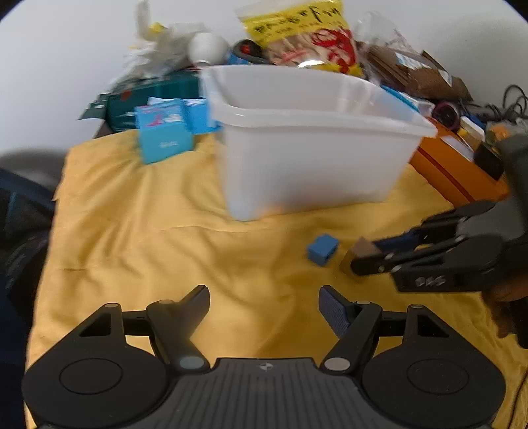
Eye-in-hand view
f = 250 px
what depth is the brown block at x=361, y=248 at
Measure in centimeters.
22.9 cm.
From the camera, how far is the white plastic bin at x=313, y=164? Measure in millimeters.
238 mm.
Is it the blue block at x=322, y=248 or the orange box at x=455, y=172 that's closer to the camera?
The blue block.
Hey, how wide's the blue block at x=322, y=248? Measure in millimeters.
25 mm.
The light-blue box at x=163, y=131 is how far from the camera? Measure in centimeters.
30.7 cm.
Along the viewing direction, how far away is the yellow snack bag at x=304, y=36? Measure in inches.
16.5 in.
